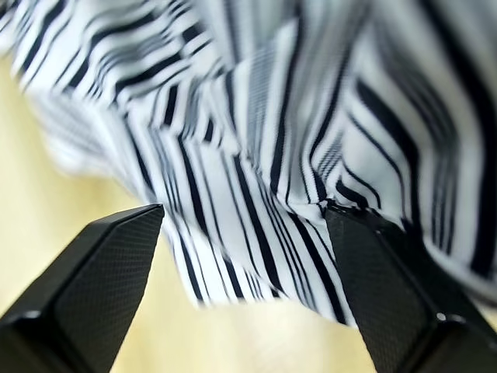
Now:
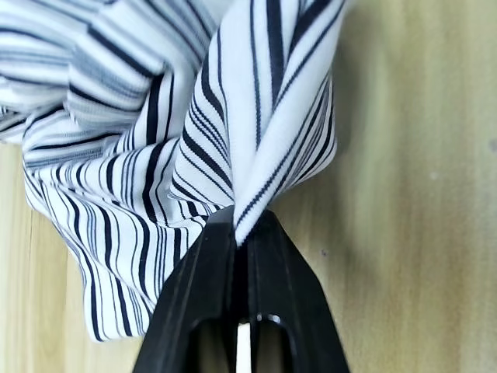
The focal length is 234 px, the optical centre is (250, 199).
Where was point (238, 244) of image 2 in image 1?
moved
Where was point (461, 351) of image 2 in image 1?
out of view
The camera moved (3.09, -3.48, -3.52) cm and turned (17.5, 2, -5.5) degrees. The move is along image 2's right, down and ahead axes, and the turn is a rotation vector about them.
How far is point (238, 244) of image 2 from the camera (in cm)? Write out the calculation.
In image 1: it moved, so can't triangulate
Estimated depth ≈ 6.6 cm
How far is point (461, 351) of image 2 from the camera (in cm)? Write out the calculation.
In image 1: out of view, so can't triangulate
Estimated depth ≈ 9.1 cm
